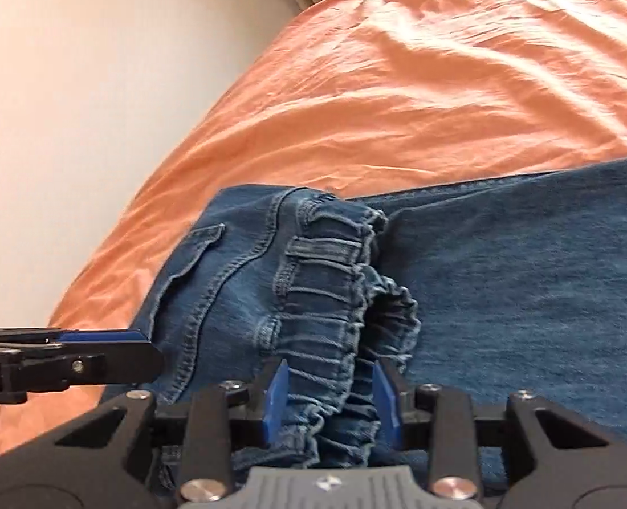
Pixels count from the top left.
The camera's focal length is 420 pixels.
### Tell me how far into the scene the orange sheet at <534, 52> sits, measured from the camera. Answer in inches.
13.5 in

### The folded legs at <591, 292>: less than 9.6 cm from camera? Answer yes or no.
no

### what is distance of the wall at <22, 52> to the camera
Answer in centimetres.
85.9 cm

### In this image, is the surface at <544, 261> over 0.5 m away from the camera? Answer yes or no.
no

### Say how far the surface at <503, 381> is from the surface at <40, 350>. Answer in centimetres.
21.4 cm

